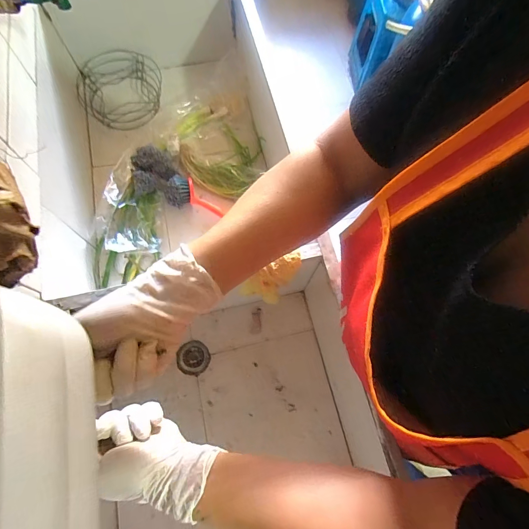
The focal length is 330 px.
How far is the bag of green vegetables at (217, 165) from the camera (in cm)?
81.5
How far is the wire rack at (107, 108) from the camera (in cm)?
84.1
